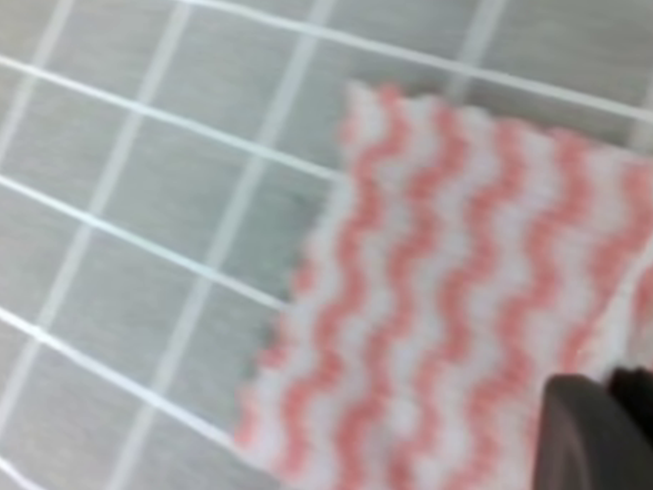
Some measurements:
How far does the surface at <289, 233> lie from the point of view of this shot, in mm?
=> It's roughly 240 mm from the lens.
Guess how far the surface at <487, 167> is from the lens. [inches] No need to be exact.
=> 9 in, roughly.
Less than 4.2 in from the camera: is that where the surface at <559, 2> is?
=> no
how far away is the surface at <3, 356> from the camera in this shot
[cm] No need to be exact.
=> It's about 26 cm away.
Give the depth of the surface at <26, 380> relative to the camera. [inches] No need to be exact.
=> Estimated at 10 in.
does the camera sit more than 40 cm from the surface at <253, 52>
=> no
